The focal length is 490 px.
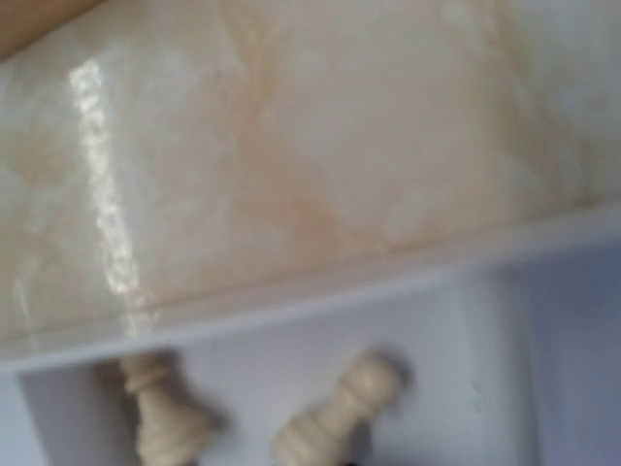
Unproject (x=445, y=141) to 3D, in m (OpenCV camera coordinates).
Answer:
(0.029, -0.019, 0.099)

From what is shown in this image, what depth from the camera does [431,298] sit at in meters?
0.104

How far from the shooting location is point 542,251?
10.1 cm

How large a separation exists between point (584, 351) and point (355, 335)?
0.177ft

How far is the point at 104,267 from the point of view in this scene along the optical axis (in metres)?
0.104

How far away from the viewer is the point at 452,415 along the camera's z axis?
0.107m

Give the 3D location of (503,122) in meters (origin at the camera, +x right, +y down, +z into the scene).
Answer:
(0.041, -0.023, 0.099)

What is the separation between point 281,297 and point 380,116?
4.2 centimetres

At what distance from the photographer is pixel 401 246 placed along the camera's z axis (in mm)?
101

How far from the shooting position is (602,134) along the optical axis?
9.8 cm

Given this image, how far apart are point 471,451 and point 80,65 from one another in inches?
4.91

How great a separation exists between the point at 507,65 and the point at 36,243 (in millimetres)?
111

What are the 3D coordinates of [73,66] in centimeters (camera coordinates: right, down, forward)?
(-5.1, -3.7, 10.0)

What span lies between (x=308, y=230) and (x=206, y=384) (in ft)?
0.136

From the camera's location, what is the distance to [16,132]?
10.2cm

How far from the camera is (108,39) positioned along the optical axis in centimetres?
9.9

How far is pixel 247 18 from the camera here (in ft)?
0.322

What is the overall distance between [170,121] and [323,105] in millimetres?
32
